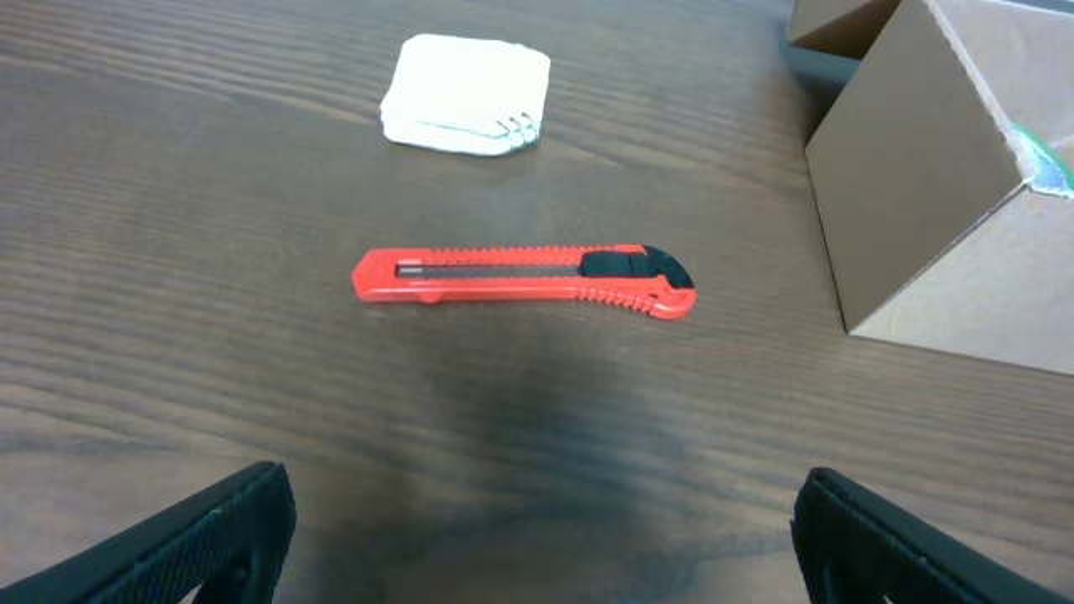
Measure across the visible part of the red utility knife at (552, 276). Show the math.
Physical size: about 14.4 cm
Edges: (358, 265), (692, 284)
Apparent size = sqrt((692 - 358)^2 + (284 - 265)^2) = 335 px
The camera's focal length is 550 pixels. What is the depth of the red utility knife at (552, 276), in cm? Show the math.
Distance = focal length * physical size / apparent size = 550 * 14.4 / 335 = 23.6 cm
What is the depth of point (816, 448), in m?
0.22
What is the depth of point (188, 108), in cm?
27.5
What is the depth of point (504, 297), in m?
0.23
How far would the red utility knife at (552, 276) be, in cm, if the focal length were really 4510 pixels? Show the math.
Distance = focal length * physical size / apparent size = 4510 * 14.4 / 335 = 193.9 cm
